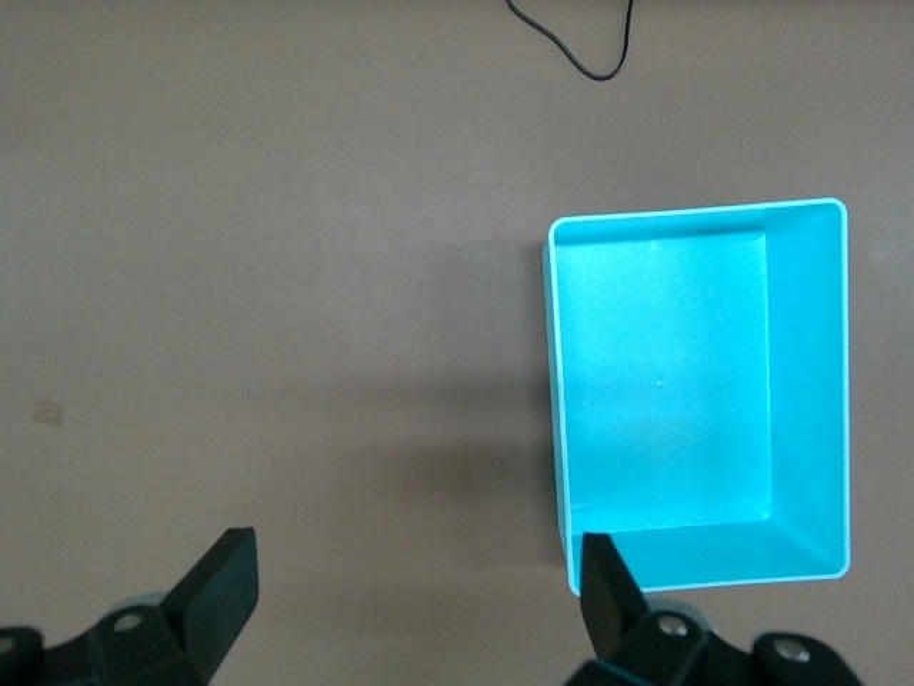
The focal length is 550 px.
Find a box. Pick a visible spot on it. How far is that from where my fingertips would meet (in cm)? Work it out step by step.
Where the fingertips would meet: pixel (424, 546), depth: about 16.4 cm
Box: pixel (696, 322), depth: about 54.6 cm
Forward = object depth - fingertip depth = 54.6 - 16.4 = 38.2 cm
Right of the fingertips: about 24.4 cm
Down from the fingertips: about -8.3 cm
Total distance = sqrt(forward^2 + right^2 + down^2) = sqrt(38.2^2 + 24.4^2 + (-8.3)^2) = 46.1 cm
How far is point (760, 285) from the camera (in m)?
0.542
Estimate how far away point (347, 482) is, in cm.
56.0
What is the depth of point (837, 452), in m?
0.465
